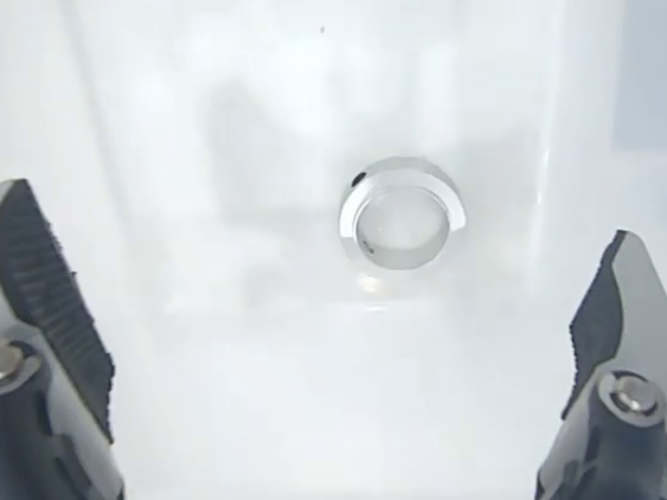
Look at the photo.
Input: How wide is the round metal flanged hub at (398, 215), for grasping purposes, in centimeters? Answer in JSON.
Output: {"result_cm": 4.7}
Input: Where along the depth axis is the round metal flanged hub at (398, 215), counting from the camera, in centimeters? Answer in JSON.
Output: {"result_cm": 22.3}
